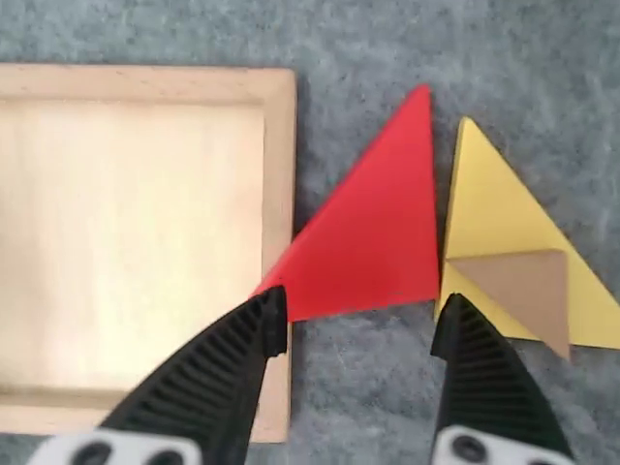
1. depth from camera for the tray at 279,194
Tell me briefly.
Somewhere near 0.145 metres.
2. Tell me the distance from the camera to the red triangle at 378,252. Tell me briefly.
About 0.141 metres from the camera.
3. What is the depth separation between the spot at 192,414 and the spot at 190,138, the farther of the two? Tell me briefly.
The gap is 0.068 metres.
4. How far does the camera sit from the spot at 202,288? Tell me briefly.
About 0.157 metres.
